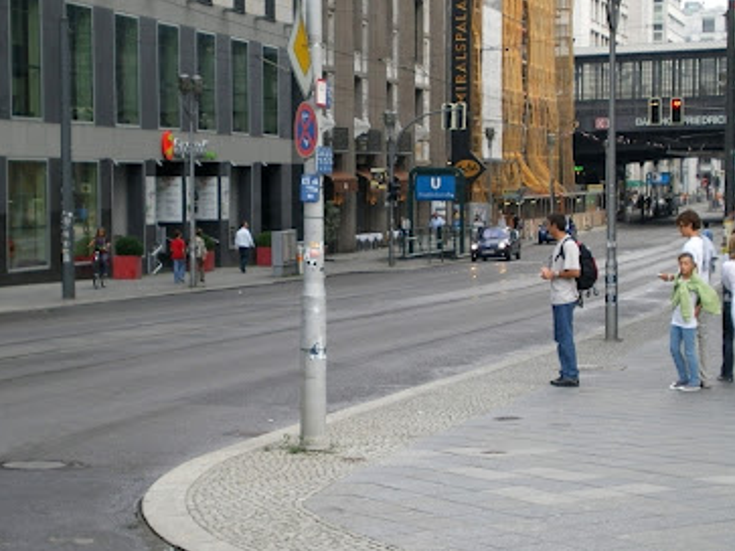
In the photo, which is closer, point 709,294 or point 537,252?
point 709,294

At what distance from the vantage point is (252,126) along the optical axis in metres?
55.9

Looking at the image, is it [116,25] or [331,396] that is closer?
[331,396]

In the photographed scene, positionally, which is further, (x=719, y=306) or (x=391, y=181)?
(x=391, y=181)

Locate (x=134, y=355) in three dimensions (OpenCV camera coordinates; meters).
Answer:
(-3.47, 1.19, 20.19)

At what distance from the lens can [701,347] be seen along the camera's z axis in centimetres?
1598

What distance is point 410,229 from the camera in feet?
209

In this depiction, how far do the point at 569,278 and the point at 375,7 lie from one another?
54.1 m

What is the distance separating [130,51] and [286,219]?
15.1m

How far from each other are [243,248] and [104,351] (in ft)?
89.3

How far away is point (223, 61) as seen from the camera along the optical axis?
52.5 meters

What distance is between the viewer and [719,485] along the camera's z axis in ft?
32.0

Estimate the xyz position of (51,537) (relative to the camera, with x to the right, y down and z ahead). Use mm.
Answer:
(-1993, 1653, 8580)

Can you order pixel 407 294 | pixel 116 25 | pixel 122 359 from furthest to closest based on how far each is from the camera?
pixel 116 25
pixel 407 294
pixel 122 359

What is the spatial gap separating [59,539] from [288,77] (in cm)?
5204

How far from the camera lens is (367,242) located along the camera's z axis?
70.3 m

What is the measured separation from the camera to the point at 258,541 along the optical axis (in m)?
8.28

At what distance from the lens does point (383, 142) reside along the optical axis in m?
68.6

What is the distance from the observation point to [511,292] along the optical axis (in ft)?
125

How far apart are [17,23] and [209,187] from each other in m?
14.7

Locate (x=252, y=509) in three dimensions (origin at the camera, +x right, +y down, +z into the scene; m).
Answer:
(-0.78, 1.57, 9.14)

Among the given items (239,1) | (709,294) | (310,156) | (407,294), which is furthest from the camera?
(239,1)

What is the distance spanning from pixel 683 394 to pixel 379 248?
186 ft
